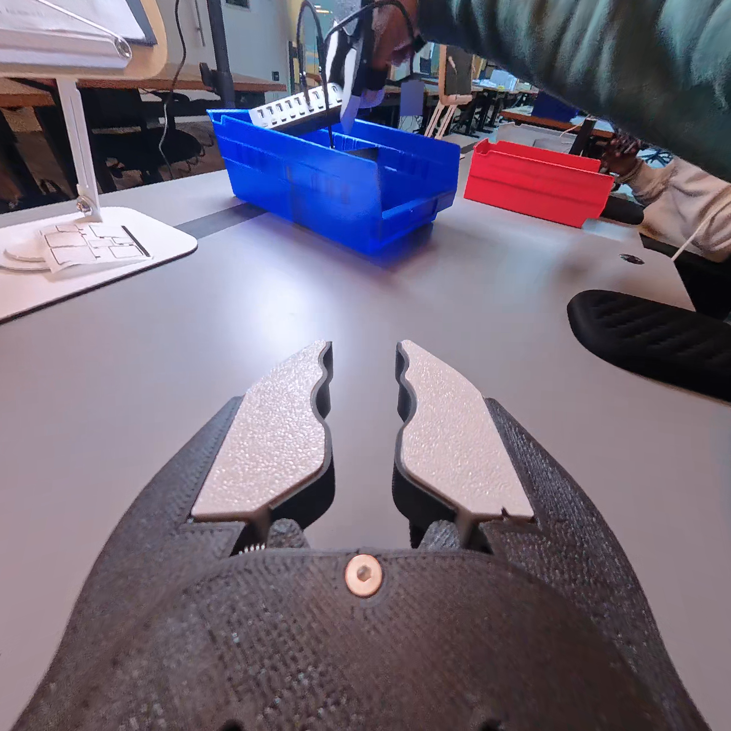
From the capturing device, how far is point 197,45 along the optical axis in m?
3.889

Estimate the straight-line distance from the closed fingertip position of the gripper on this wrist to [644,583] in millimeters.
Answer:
191

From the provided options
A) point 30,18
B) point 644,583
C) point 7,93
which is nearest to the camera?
point 644,583

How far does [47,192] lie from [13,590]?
2.191 m

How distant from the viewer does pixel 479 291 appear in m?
0.357

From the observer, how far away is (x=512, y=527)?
61 millimetres

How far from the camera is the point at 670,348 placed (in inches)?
11.01

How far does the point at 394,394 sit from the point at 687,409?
248 millimetres

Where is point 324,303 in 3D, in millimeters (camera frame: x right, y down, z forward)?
(-41, -62, 304)

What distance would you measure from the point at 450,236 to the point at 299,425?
460 mm

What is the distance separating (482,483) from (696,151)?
407 millimetres

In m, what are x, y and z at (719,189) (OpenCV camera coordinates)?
(0.748, -0.373, 0.648)

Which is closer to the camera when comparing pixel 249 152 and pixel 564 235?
pixel 249 152

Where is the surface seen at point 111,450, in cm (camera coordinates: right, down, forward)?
(-14.6, 4.9, 17.7)

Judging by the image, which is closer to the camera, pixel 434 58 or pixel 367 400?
pixel 367 400

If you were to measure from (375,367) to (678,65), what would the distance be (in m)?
0.333

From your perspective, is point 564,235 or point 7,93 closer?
point 564,235

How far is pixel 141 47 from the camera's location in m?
0.279

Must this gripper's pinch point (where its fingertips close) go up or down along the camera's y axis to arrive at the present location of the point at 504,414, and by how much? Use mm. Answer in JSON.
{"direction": "down", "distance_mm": 23}

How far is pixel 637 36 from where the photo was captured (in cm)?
23.6

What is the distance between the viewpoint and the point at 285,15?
15.466 feet

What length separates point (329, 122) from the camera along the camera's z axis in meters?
0.437

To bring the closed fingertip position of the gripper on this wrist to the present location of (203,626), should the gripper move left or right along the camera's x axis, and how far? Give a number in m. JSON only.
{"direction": "left", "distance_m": 0.023}

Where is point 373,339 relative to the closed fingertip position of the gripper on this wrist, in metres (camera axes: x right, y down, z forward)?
(0.008, -0.014, 0.129)

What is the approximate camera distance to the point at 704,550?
175mm

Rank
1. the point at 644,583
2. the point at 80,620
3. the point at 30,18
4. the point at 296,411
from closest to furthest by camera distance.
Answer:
1. the point at 80,620
2. the point at 296,411
3. the point at 644,583
4. the point at 30,18

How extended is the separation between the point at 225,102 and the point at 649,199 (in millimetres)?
1022
